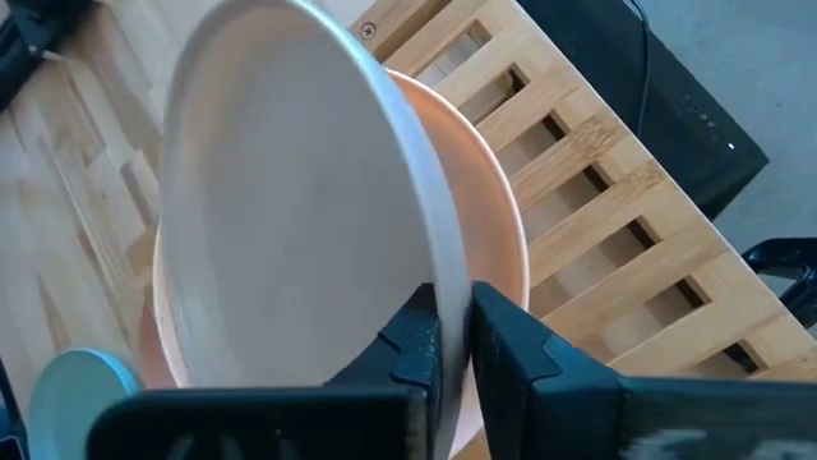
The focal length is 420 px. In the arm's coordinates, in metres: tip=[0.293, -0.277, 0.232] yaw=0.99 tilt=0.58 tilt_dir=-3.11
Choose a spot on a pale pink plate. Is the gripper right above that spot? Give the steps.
Pale pink plate: pixel (502, 243)
Spot straight below the gripper: (534, 284)
Gap right in the picture ≈ 0.005 m, ignoring height (the point only appears left of the landing spot because of the viewpoint)
Gap up in the picture ≈ 0.019 m
Picture right, in the arm's axes = (cos(yaw), sin(yaw)) = (cos(0.99), sin(0.99)) = (0.549, 0.836)
Picture up, in the arm's axes = (-sin(yaw), cos(yaw)) = (-0.836, 0.549)
Move = gap right × picture right + gap up × picture up = 0.005 × (0.549, 0.836) + 0.019 × (-0.836, 0.549) = (-0.013, 0.015) m
Target = tip + move = (0.293, -0.277) + (-0.013, 0.015) = (0.280, -0.262) m
Distance to move = √((-0.013)² + 0.015²) = 0.01985 m
Lined up (within 0.02 m)? 0.01985 < 0.02, so yes
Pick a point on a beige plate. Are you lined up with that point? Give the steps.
Beige plate: pixel (294, 219)
Spot straight below the gripper: (534, 284)
Gap right in the picture ≈ -0.069 m
Gap up in the picture ≈ 0.027 m
Picture right, in the arm's axes = (cos(yaw), sin(yaw)) = (cos(0.99), sin(0.99)) = (0.549, 0.836)
Picture up, in the arm's axes = (-sin(yaw), cos(yaw)) = (-0.836, 0.549)
Move = gap right × picture right + gap up × picture up = -0.069 × (0.549, 0.836) + 0.027 × (-0.836, 0.549) = (-0.060, -0.043) m
Target = tip + move = (0.293, -0.277) + (-0.060, -0.043) = (0.233, -0.320) m
Distance to move = √((-0.060)² + (-0.043)²) = 0.074 m
Lined up (within 0.02 m)? 0.074 ≥ 0.02, so no
